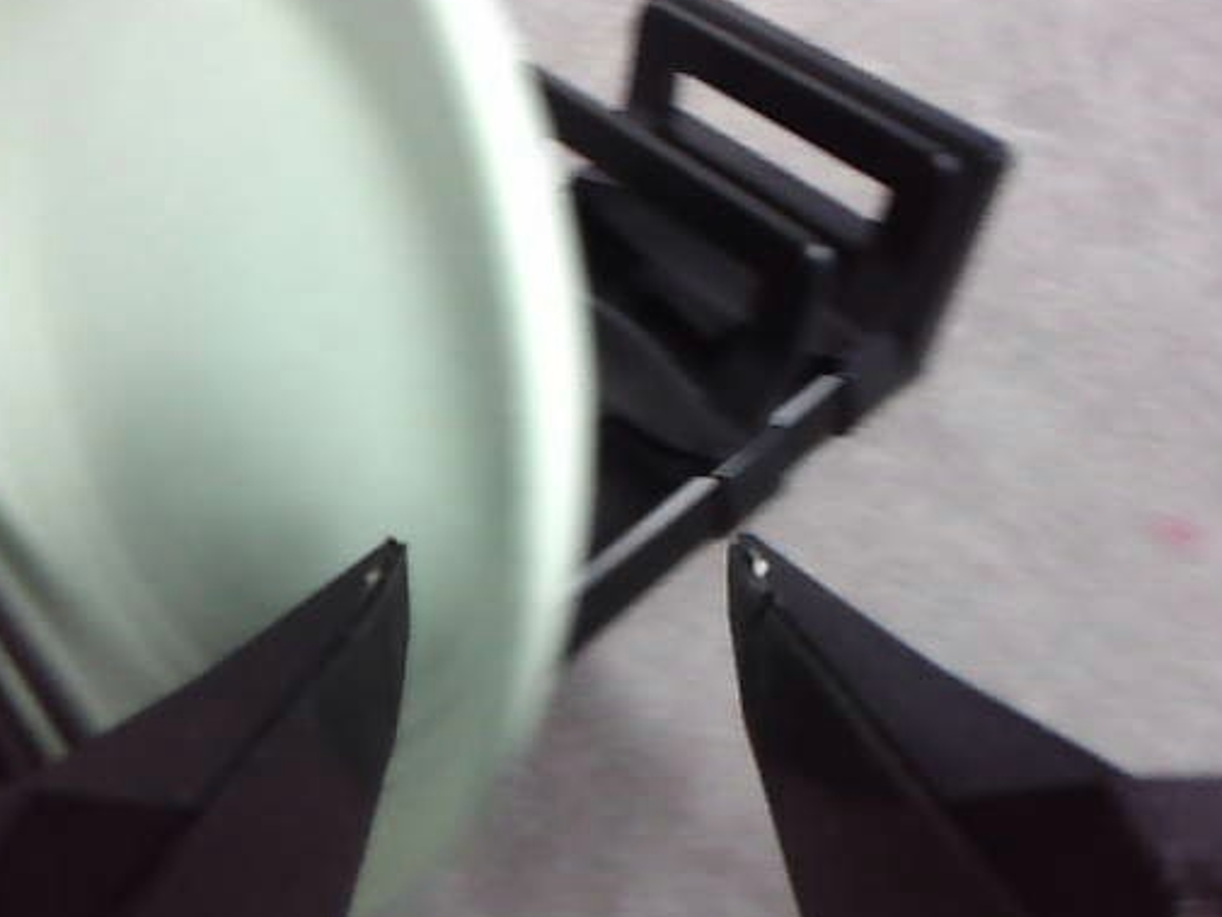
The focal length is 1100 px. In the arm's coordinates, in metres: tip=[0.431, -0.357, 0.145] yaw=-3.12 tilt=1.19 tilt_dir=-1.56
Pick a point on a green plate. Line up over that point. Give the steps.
Green plate: pixel (216, 255)
Where the gripper would land: (569, 574)
Offset right in the image ≈ -0.059 m
Offset up in the image ≈ 0.065 m
Image right, in the arm's axes = (cos(yaw), sin(yaw)) = (cos(-3.12), sin(-3.12)) = (-1.000, -0.022)
Image up, in the arm's axes = (-sin(yaw), cos(yaw)) = (0.022, -1.000)
Move = offset right * image right + offset up * image up = -0.059 * (-1.000, -0.022) + 0.065 * (0.022, -1.000) = (0.060, -0.064) m
Target = tip + move = (0.431, -0.357) + (0.060, -0.064) = (0.491, -0.421) m
Distance to move = sqrt(0.060^2 + (-0.064)^2) = 0.088 m
Lined up to begin with (within 0.02 m)? 0.088 >= 0.02, so no
